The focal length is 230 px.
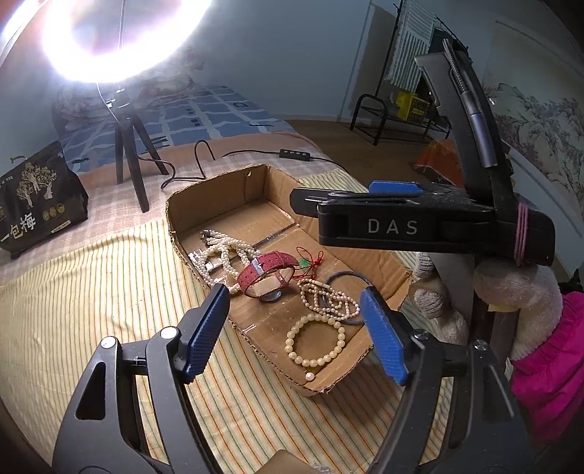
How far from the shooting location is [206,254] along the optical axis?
25.5 cm

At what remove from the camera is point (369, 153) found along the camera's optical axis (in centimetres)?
153.0

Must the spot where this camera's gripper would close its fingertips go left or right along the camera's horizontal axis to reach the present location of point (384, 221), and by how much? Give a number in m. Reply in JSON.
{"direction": "right", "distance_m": 0.036}

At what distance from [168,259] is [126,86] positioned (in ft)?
3.21

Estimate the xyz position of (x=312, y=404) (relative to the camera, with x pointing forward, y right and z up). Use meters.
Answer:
(0.166, 0.020, -0.166)

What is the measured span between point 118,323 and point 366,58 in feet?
7.97

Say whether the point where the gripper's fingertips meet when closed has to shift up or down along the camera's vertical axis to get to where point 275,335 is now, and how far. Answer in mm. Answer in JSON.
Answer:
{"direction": "down", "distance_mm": 71}

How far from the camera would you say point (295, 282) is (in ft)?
0.86

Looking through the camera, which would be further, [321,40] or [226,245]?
[321,40]

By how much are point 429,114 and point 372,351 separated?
101.50 inches

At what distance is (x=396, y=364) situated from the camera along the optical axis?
67mm

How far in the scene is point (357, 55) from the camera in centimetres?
155.4

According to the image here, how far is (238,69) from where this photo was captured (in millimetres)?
1281

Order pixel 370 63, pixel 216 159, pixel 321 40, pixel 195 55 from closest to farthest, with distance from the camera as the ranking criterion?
1. pixel 216 159
2. pixel 195 55
3. pixel 321 40
4. pixel 370 63

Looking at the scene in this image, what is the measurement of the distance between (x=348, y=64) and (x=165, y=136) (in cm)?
185.4

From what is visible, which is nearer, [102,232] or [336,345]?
[336,345]

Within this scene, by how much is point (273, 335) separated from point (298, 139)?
1.766ft

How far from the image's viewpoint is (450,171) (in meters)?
1.25

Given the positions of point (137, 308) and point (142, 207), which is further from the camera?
point (142, 207)

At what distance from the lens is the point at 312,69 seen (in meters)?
1.53

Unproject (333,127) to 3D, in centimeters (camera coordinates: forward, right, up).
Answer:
(183.9, 36.6, 91.7)

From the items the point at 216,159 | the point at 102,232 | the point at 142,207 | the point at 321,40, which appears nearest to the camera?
the point at 102,232

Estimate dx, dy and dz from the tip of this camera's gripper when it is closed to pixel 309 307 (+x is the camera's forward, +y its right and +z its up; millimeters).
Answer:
(105, 19, -49)

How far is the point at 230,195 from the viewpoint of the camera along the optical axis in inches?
12.48

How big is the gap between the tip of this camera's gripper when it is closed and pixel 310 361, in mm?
112

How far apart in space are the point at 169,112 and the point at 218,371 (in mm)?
951

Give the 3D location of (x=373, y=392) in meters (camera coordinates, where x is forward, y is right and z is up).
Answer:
(0.177, 0.084, -0.168)
